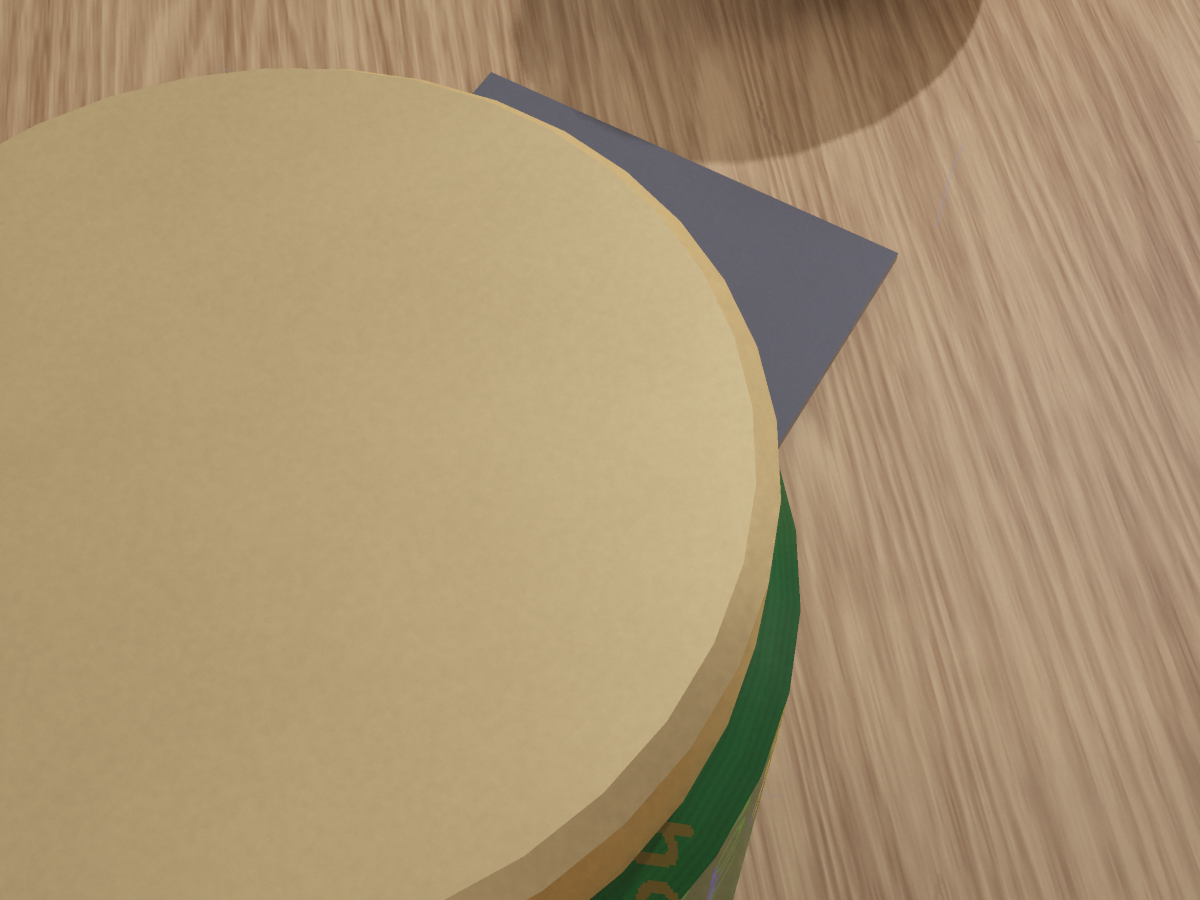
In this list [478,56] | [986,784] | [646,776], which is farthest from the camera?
[478,56]

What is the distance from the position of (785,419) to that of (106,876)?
0.565 ft

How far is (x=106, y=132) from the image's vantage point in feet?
0.432

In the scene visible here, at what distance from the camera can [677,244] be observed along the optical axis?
4.95 inches

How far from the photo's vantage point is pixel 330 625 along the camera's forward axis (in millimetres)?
109

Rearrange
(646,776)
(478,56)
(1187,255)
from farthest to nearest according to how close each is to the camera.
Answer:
(478,56)
(1187,255)
(646,776)

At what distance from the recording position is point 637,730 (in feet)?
0.344

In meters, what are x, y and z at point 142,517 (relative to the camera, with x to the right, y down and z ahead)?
(-0.033, 0.005, 0.113)

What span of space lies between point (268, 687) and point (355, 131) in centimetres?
5.0

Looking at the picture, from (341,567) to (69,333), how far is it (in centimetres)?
3.0

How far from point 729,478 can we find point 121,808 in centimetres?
4.7

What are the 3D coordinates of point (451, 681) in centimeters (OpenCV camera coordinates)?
(-1.0, 1.6, 10.6)

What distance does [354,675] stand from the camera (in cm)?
10.7

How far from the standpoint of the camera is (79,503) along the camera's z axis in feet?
0.372

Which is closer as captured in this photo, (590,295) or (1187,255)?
(590,295)

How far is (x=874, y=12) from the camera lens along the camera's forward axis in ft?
1.012

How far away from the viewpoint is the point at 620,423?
11.7 centimetres

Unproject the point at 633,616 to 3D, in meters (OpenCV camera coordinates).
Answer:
(0.002, 0.011, 0.109)

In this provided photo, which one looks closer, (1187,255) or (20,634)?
(20,634)

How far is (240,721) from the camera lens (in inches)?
4.13

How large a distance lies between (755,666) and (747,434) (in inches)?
0.80

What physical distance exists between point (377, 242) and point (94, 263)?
2.2 cm
